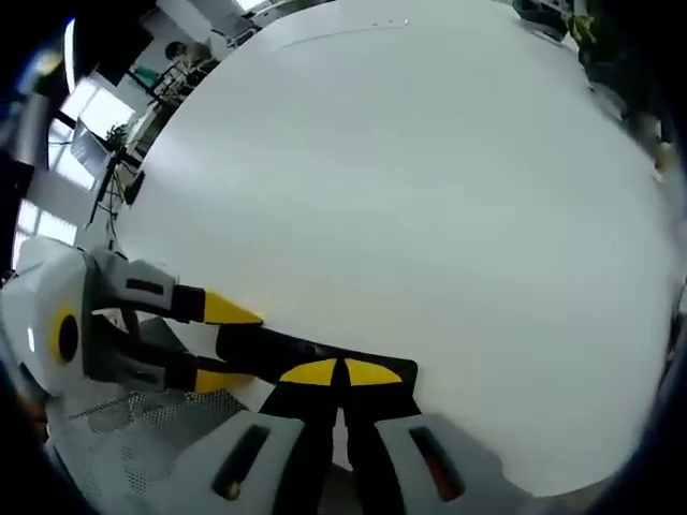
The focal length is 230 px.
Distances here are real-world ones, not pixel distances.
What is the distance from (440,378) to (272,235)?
0.17 m

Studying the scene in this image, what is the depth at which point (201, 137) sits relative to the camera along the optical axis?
0.31 meters

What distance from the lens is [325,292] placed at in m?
0.16

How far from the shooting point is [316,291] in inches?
6.32

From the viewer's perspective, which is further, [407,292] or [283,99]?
[283,99]

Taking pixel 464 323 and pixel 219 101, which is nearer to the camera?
pixel 464 323

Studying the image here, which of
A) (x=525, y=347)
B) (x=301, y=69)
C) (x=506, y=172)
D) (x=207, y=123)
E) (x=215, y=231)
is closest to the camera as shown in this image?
(x=525, y=347)

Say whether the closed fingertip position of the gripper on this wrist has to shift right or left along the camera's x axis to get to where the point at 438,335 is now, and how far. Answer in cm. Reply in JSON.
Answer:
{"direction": "right", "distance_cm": 4.9}

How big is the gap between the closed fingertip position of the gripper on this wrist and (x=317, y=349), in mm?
28

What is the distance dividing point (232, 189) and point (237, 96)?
257 millimetres

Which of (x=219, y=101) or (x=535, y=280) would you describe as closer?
(x=535, y=280)

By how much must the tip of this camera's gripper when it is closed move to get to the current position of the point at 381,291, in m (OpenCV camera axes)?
(0.015, -0.034, 0.017)

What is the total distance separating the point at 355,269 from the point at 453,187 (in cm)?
9.3

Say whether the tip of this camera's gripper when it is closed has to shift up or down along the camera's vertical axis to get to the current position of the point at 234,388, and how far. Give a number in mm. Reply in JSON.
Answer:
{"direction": "down", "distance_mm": 52}

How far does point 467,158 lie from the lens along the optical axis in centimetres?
14.4

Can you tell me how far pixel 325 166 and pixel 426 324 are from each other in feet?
0.49

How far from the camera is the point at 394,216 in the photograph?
0.504ft

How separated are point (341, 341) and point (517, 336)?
0.389 feet

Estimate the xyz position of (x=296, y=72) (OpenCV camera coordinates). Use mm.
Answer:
(-70, -297, 264)

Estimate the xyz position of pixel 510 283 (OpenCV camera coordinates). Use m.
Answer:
(0.109, 0.016, 0.115)

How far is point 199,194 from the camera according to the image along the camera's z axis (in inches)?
9.87

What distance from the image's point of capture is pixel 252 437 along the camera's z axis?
0.05 metres

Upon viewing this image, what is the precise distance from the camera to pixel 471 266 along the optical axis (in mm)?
128

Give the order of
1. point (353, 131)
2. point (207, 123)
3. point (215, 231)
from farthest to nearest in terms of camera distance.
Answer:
point (207, 123) → point (215, 231) → point (353, 131)

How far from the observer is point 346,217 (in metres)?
0.17

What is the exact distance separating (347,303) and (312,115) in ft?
0.66

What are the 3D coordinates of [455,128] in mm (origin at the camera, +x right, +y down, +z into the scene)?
(99, -113, 153)
